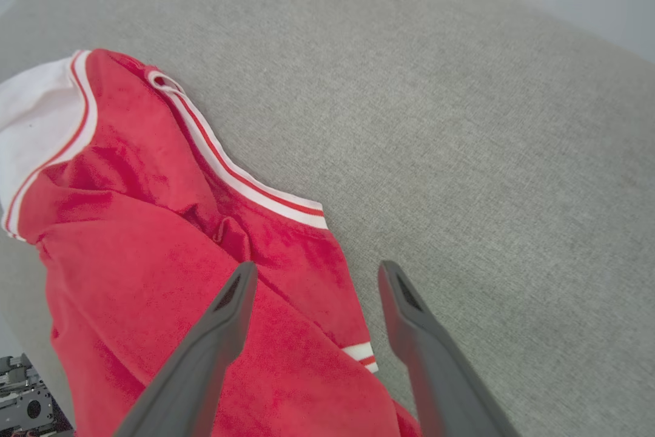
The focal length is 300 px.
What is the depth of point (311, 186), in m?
0.200
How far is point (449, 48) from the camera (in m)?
0.224
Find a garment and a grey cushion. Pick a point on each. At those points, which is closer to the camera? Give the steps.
Garment: at (139, 211), depth ≈ 16.8 cm
Grey cushion: at (487, 141), depth ≈ 19.5 cm
Depths: 16.8 < 19.5
Answer: garment
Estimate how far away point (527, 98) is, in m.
0.203
